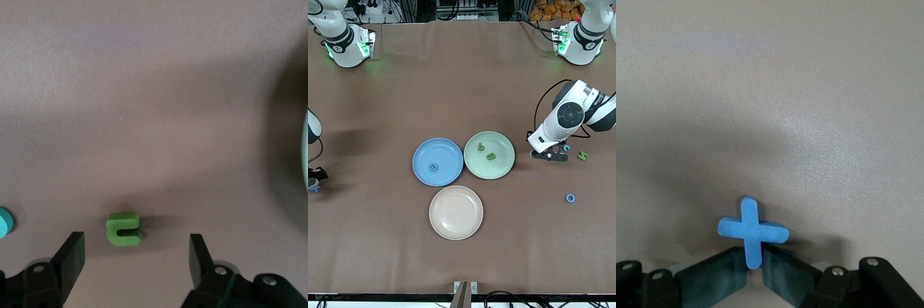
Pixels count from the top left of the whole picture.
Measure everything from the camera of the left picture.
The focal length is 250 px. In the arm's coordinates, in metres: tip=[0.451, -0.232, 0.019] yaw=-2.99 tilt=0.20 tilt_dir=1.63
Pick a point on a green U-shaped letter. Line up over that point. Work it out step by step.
Green U-shaped letter: pixel (122, 229)
Going straight down, the gripper lands at: (138, 235)
Error right in the picture ≈ -0.012 m
Error up in the picture ≈ 0.001 m
Picture right, in the arm's axes = (cos(yaw), sin(yaw)) = (cos(-2.99), sin(-2.99)) = (-0.989, -0.151)
Picture up, in the arm's axes = (-sin(yaw), cos(yaw)) = (0.151, -0.989)
Move = error right * picture right + error up * picture up = -0.012 * (-0.989, -0.151) + 0.001 * (0.151, -0.989) = (0.012, 0.001) m
New position = tip + move = (0.451, -0.232) + (0.012, 0.001) = (0.463, -0.231) m
Distance to move = sqrt(0.012^2 + 0.001^2) = 0.012 m
Lined up before the move (within 0.02 m)? 0.012 < 0.02, so yes
